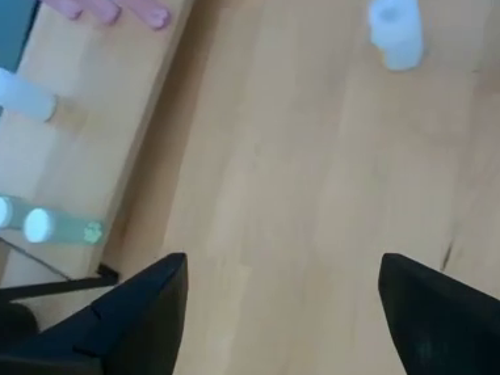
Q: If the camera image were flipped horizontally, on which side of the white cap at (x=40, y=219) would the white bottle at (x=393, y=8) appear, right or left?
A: left
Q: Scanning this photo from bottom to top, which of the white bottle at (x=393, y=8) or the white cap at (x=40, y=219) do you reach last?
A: the white bottle
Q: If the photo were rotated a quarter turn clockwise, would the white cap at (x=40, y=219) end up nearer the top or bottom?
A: top
